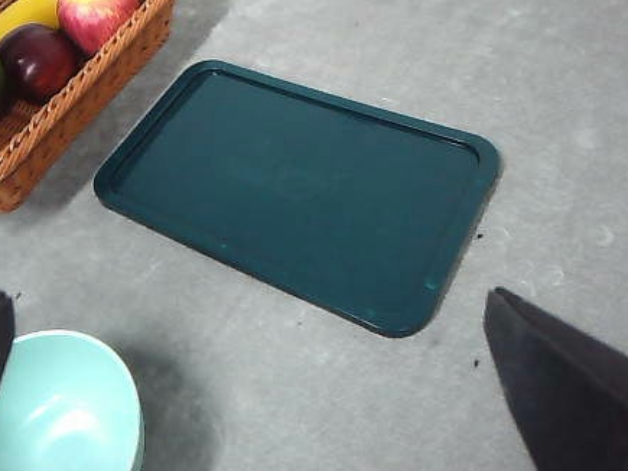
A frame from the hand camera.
Which way is the basket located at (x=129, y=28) from the gripper, left or right?
left
How far does the TCP still need to travel forward to reach the level of the dark purple fruit, in cm?
41.1 centimetres
Looking down the gripper's axis, how far ahead of the tips is the green bowl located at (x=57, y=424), in cm?
20.1 centimetres
distance from fingertips to the dark teal tray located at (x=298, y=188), in cm?
34.4 centimetres
which direction should the robot hand go, and how much, to face the green bowl straight on
Answer in cm.
11.5 centimetres to the left, then 21.8 centimetres down
With respect to the gripper, is the dark purple fruit located on the left or on the right?
left
